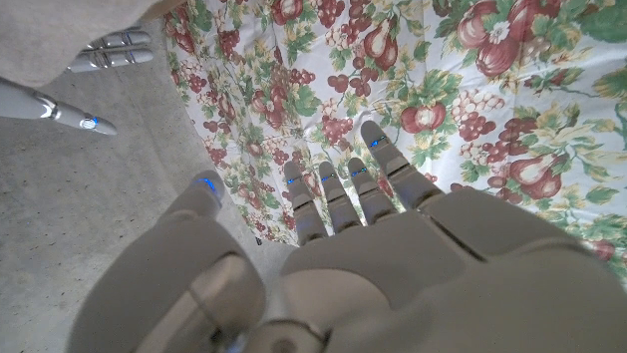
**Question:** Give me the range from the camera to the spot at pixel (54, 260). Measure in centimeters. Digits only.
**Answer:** 59.3

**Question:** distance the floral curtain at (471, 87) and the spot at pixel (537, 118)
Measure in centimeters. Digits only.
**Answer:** 12.1

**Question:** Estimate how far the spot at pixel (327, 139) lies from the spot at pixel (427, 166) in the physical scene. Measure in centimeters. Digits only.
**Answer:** 27.1

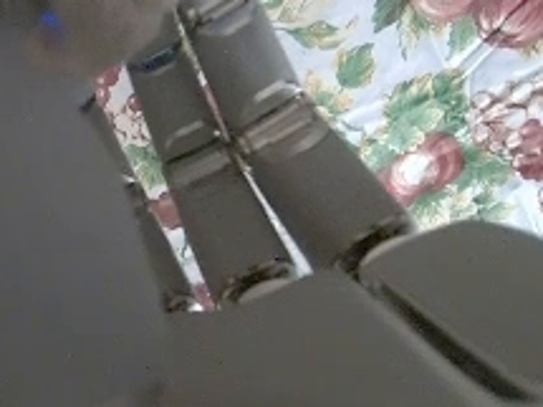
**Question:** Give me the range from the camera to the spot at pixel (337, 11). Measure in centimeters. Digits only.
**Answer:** 52.5

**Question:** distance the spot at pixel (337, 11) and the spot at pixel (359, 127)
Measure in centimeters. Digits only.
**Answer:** 10.1

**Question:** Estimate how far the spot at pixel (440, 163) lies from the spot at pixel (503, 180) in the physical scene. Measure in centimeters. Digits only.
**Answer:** 6.5

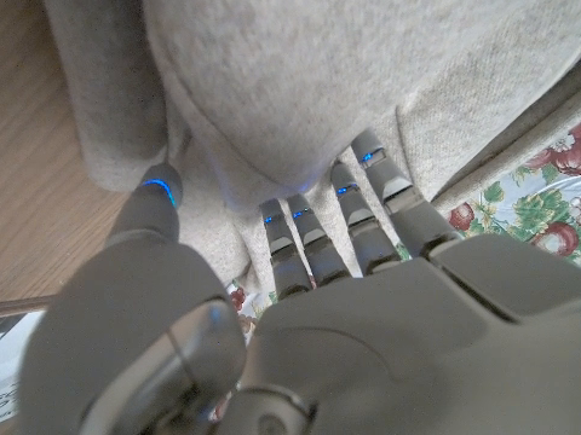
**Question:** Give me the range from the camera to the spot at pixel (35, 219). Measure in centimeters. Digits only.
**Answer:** 16.3

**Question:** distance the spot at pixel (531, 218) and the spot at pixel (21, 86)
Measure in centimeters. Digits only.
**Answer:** 67.4

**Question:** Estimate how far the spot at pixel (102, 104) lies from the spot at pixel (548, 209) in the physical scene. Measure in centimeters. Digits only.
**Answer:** 66.0

